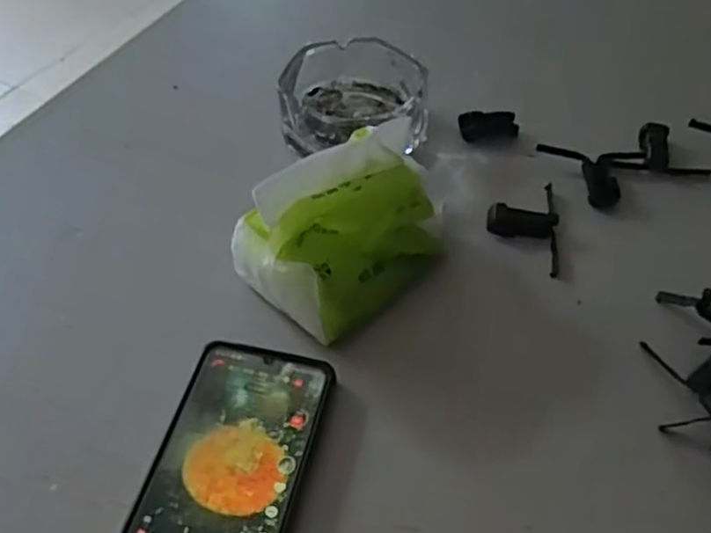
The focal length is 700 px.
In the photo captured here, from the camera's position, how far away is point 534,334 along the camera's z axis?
444 millimetres

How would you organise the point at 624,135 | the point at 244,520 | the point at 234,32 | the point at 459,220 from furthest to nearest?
the point at 234,32, the point at 624,135, the point at 459,220, the point at 244,520

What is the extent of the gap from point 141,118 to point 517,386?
372 millimetres

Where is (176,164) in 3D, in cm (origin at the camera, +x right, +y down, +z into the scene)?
(-14.2, -8.1, 56.1)

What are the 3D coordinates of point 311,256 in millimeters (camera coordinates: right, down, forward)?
(-25, -6, 400)

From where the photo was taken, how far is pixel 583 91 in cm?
58.3

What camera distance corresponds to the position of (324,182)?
1.338ft

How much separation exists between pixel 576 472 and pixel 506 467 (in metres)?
0.04

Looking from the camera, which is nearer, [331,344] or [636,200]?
[331,344]

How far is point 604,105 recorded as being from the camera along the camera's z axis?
57.6 centimetres

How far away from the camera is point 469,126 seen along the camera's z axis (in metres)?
0.56

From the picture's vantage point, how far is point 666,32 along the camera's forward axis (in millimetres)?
651

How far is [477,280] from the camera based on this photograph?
0.47 meters

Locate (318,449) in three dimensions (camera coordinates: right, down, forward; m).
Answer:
(-0.021, 0.101, 0.388)

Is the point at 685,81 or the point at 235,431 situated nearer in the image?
the point at 235,431

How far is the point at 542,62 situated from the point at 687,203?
0.583 feet

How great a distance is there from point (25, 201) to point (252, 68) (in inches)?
8.80

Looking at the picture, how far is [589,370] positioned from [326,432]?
0.540 feet

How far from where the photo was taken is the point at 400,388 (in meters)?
0.42

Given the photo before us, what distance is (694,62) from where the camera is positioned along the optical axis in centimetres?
61.9

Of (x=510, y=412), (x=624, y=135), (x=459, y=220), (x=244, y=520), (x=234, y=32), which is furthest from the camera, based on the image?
(x=234, y=32)

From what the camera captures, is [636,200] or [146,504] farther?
[636,200]

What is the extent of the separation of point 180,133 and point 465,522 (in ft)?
1.26
